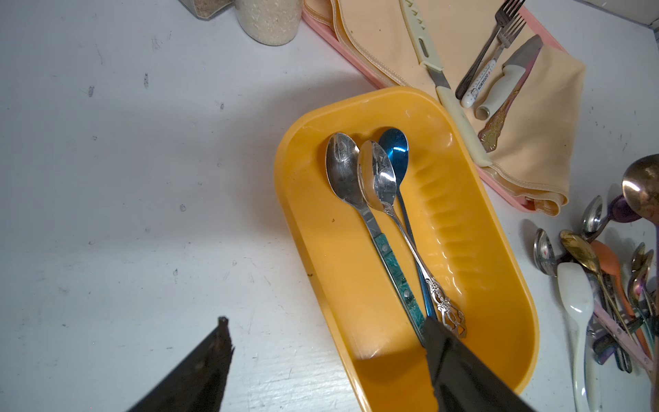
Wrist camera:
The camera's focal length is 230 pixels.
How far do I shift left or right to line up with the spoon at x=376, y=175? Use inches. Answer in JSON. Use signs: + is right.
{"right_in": 1.7}
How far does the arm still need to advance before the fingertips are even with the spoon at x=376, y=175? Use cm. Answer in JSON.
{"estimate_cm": 13.0}
